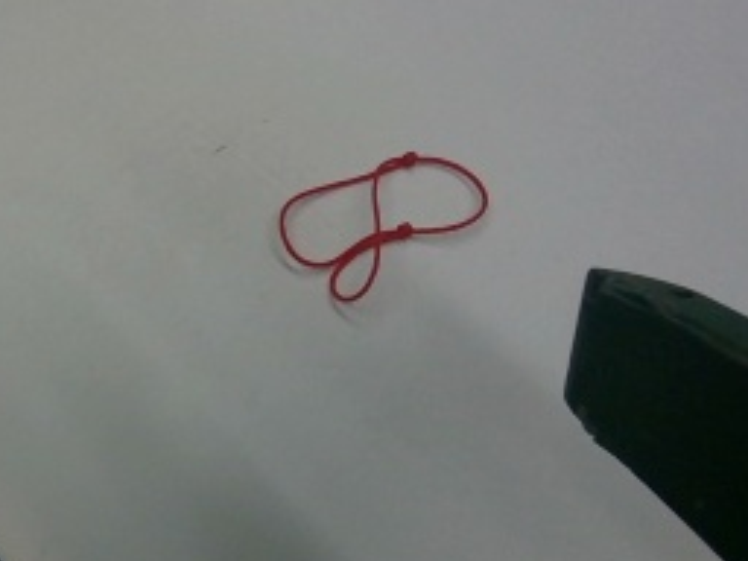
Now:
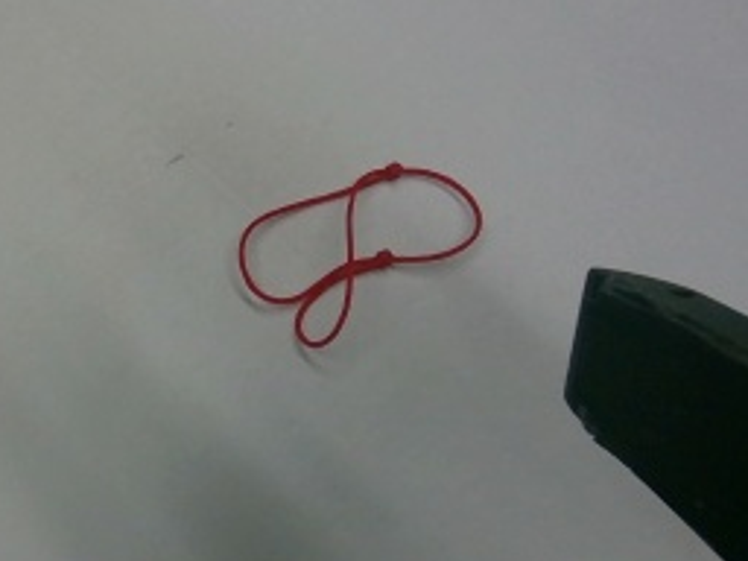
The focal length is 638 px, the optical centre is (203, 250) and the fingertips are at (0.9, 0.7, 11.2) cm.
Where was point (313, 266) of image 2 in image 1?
[344, 236]
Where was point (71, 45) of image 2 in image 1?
[121, 52]
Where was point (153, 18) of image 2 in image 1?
[193, 30]
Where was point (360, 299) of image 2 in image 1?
[386, 263]
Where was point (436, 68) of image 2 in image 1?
[444, 74]
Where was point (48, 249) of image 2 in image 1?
[108, 225]
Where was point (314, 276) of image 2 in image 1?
[345, 244]
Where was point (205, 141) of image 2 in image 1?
[245, 134]
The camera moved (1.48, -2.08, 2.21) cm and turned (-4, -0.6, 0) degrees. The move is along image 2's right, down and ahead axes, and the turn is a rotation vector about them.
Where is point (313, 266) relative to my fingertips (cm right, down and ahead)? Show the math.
In image 1: (344, 236)
Lens distortion: small
Without the rotation = (344, 236) rotated by (4, 0.6, 0) degrees = (352, 191)
Shift in y = 191 - 266 = -75 px
Pixels from centre = 191 - 250 = -59 px
Depth = (focal length × move down - pixels from centre × move ahead) / shift = (638 × (-2.08) - (-59) × 2.21) / (-75) = (-1327.04 - (-130.39)) / (-75) = -1196.65 / (-75) = 16.0 cm
Right of the camera = (x - centre x) × depth / focal length = (313 - 203) × 16.0 / 638 = 2.8 cm
Down from the camera = (y - centre y) × depth / focal length = (266 - 250) × 16.0 / 638 = 0.4 cm
Offset = (right, down, depth) - fingertips = (2.8, 0.4, 16.0) - (0.9, 0.7, 11.2) = (1.9, -0.3, 4.8) cm
Is that point where the fingertips would close? no
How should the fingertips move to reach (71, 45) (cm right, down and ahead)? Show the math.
In image 1: (121, 52)
Lens distortion: small
Without the rotation = (121, 52) rotated by (4, 0.6, 0) degrees = (126, 2)
Shift in x = 126 - 71 = 55 px
Pixels from centre = 126 - 203 = -77 px
Depth = (focal length × move right - pixels from centre × move ahead) / shift = (638 × 1.48 - (-77) × 2.21) / 55 = (944.24 - (-170.17)) / 55 = 1114.41 / 55 = 20.3 cm
Right of the camera = (x - centre x) × depth / focal length = (71 - 203) × 20.3 / 638 = -4.2 cm
Down from the camera = (y - centre y) × depth / focal length = (45 - 250) × 20.3 / 638 = -6.5 cm
Offset = (right, down, depth) - fingertips = (-4.2, -6.5, 20.3) - (0.9, 0.7, 11.2) = (-5.1, -7.2, 9.1) cm
Is that point where the fingertips would close? no
